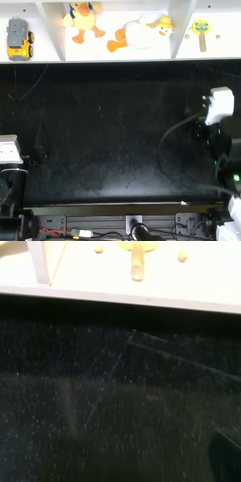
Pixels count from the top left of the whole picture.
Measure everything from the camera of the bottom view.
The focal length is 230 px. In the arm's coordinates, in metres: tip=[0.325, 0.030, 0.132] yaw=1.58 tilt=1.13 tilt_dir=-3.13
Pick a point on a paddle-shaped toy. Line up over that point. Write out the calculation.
Paddle-shaped toy: at (137, 257)
Where the gripper would land: (101, 476)
Gap right in the image ≈ 0.031 m
Gap up in the image ≈ 0.174 m
Image right, in the arm's axes = (cos(yaw), sin(yaw)) = (cos(1.58), sin(1.58)) = (-0.009, 1.000)
Image up, in the arm's axes = (-sin(yaw), cos(yaw)) = (-1.000, -0.009)
Move = gap right · image right + gap up · image up = 0.031 · (-0.009, 1.000) + 0.174 · (-1.000, -0.009) = (-0.174, 0.029) m
Goal = tip + move = (0.325, 0.030) + (-0.174, 0.029) = (0.151, 0.059) m
Distance to move = √((-0.174)² + 0.029²) = 0.176 m
Lined up already (within 0.02 m)? 0.176 ≥ 0.02, so no
